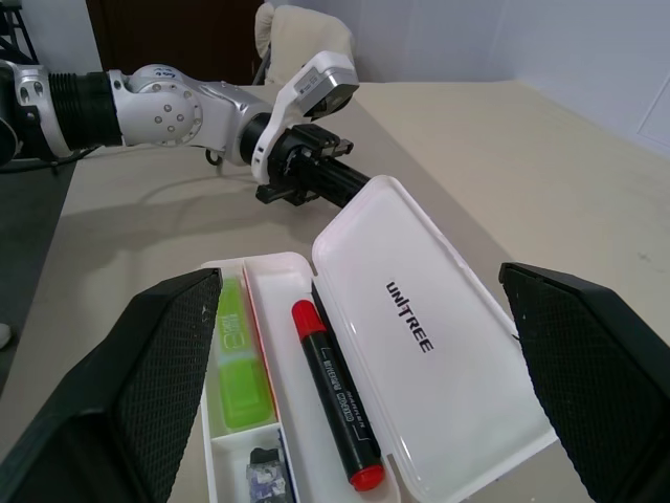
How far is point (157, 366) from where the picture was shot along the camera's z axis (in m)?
0.067

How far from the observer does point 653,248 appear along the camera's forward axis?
16.59 inches

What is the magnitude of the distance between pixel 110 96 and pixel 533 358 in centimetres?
34.4

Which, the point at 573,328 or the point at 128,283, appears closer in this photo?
the point at 573,328

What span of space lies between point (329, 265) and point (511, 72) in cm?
83.2

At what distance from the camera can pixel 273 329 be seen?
0.290 meters

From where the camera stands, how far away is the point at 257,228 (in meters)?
0.387

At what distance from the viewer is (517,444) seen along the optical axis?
17.6cm

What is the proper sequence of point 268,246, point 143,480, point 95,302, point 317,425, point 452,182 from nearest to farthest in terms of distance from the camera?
point 143,480
point 317,425
point 95,302
point 268,246
point 452,182

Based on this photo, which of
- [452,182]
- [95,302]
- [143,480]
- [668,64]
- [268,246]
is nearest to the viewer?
[143,480]

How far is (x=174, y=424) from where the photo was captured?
0.072m

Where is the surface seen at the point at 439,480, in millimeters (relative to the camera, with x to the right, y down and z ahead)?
(53, 111, 196)

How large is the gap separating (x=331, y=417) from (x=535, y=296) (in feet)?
0.566

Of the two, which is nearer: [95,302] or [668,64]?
[95,302]

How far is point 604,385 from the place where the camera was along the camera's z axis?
0.216 ft

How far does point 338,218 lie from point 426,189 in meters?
0.198

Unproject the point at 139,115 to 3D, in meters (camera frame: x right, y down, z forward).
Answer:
(-0.150, -0.105, 0.325)

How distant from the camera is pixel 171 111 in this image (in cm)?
33.3

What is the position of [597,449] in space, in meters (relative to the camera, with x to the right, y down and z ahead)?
(0.045, 0.033, 0.067)

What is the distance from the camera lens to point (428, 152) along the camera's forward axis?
22.15 inches

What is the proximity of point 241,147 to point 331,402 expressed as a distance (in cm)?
23.9

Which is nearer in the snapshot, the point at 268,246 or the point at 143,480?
the point at 143,480

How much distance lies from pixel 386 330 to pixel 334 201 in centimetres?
13.8
